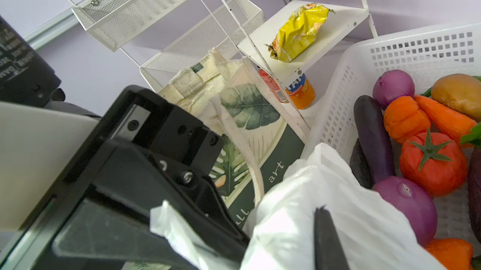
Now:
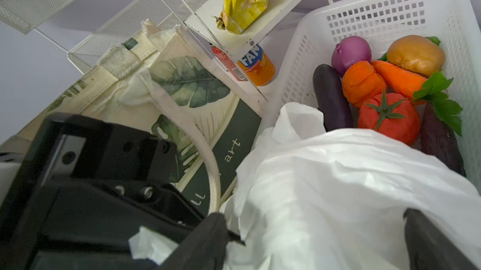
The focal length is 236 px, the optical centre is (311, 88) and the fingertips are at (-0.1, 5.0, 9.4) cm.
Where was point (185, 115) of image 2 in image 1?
[241, 136]
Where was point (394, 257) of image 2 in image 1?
out of view
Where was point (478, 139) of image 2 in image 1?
out of view
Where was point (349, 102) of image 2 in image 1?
[391, 137]
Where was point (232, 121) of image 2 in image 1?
[279, 145]
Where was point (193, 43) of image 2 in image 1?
[254, 72]
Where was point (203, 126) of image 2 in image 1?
[255, 147]
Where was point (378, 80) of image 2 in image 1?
[422, 117]
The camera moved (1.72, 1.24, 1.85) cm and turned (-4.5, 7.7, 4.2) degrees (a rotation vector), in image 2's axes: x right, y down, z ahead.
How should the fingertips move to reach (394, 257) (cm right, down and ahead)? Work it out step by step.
Same point in image 1: out of view, so can't triangulate
Estimated depth ≈ 9.1 cm
Right of the camera ≈ 3.2 cm
Down from the camera ≈ 6.1 cm
Offset = (right, down, depth) - fingertips = (3.2, 6.1, 9.1) - (-0.1, 5.0, 9.4) = (3.3, 1.1, -0.3) cm
If I closed now, would that point be between the fingertips? maybe
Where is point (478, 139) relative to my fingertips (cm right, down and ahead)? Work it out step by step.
Same point in image 1: out of view, so can't triangulate
Estimated depth ≈ 23.0 cm
Right of the camera ≈ 16.3 cm
Down from the camera ≈ 4.7 cm
Offset = (right, down, depth) - fingertips = (16.3, 4.7, 23.0) - (-0.1, 5.0, 9.4) = (16.4, -0.3, 13.6) cm
If I closed now, would that point be between the fingertips? no
